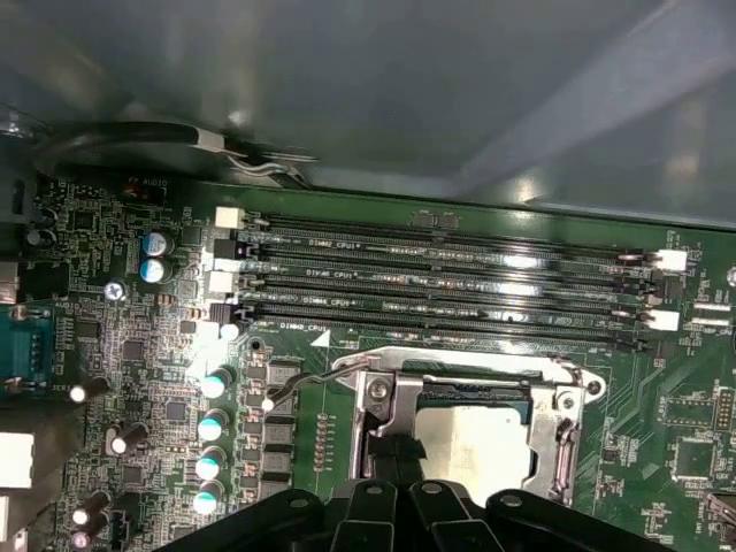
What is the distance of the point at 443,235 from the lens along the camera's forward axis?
6.46 inches

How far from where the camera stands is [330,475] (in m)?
0.169

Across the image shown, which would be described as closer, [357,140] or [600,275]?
[357,140]

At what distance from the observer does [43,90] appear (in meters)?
0.087

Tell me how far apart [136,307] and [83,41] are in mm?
109

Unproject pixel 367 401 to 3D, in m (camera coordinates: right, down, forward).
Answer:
(0.000, 0.043, 0.163)

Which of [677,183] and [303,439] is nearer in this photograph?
[677,183]

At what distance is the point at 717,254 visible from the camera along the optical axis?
0.567ft

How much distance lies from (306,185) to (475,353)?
0.087 metres

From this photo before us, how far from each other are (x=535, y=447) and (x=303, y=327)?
96 millimetres

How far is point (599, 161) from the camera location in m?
0.098

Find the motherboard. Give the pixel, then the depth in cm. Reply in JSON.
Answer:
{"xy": [128, 346], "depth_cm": 16.1}

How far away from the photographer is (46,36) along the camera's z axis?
6.8 centimetres

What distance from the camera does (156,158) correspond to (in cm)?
13.4

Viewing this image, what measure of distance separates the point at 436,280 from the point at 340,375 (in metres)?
0.049

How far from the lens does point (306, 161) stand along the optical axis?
137 millimetres

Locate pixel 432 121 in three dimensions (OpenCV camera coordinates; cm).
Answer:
(1.3, -3.2, 9.1)
